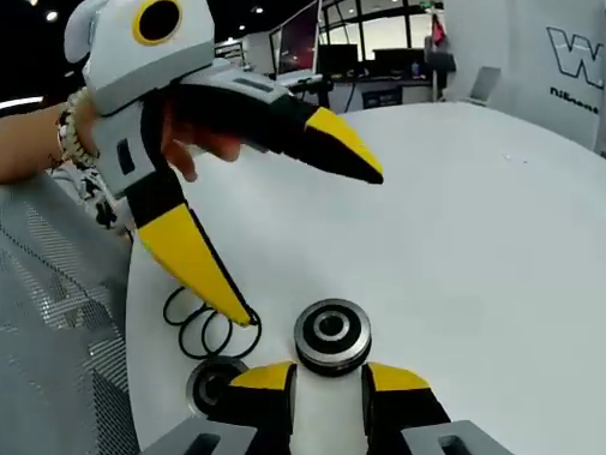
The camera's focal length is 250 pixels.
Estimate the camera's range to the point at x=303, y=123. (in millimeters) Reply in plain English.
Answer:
From where the picture was taken, the point at x=303, y=123 is about 116 mm away.
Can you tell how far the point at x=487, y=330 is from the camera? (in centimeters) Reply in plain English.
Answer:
The point at x=487, y=330 is at a depth of 12.0 cm.
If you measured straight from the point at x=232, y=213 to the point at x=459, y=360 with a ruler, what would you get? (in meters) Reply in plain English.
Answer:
The direct distance between the point at x=232, y=213 and the point at x=459, y=360 works out to 0.258 m.
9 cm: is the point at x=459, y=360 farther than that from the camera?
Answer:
Yes.
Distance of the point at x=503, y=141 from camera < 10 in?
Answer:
No.
